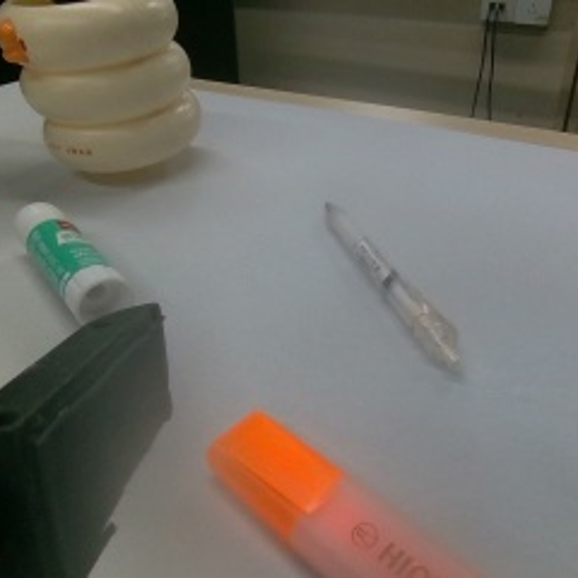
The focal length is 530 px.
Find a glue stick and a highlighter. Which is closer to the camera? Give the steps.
Glue stick: at (71, 261), depth ≈ 22.6 cm
Highlighter: at (321, 506), depth ≈ 14.2 cm
Depths: 14.2 < 22.6
Answer: highlighter
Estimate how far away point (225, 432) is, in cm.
18.3
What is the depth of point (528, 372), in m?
0.20
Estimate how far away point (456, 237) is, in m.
0.29
